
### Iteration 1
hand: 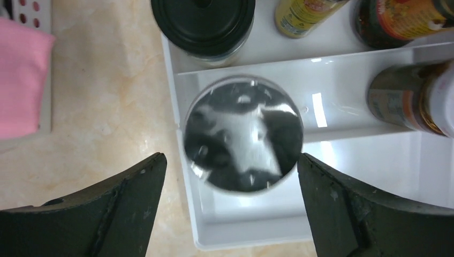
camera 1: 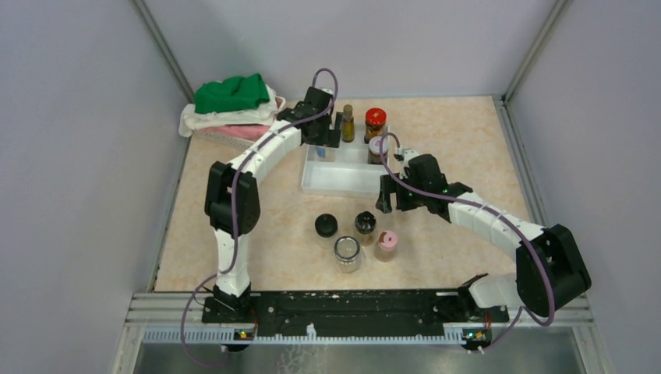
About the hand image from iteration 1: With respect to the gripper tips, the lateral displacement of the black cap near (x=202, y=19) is 0.6 in left.

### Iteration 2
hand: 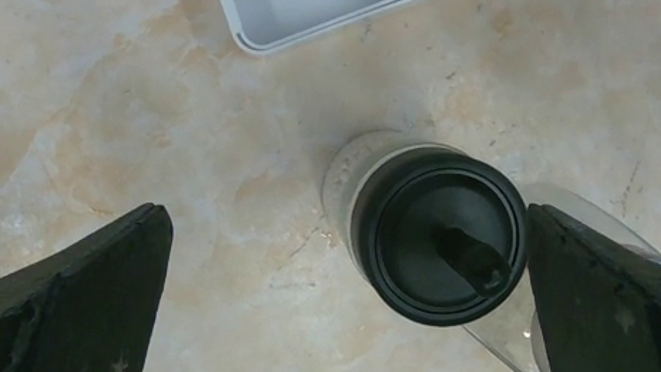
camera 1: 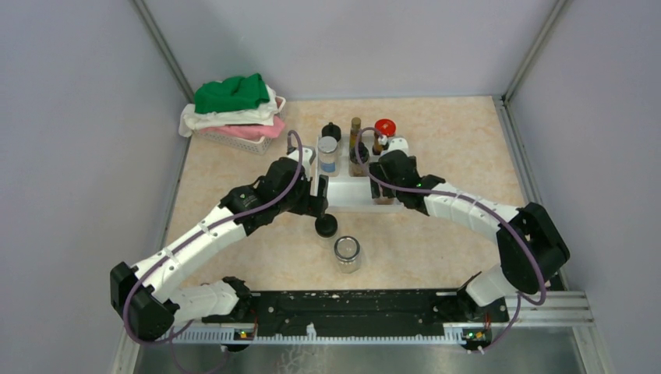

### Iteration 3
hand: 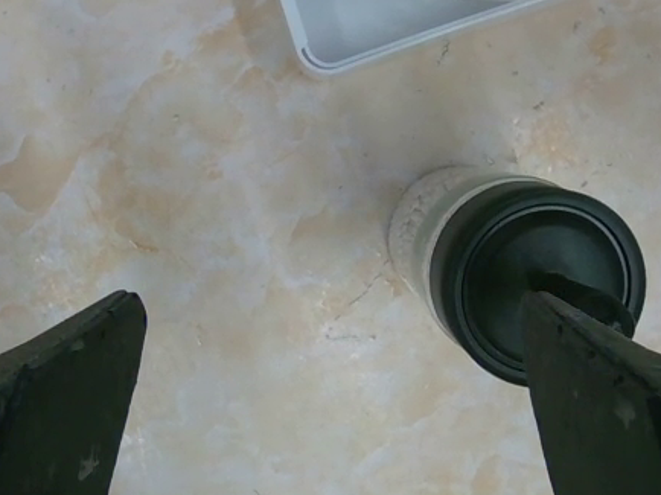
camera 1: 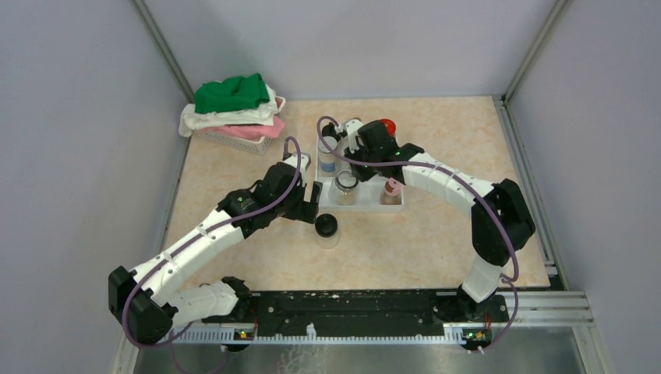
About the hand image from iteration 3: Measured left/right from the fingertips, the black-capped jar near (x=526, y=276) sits 2.3 in right.
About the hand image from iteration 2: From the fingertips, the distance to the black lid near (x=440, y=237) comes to 3.0 in.
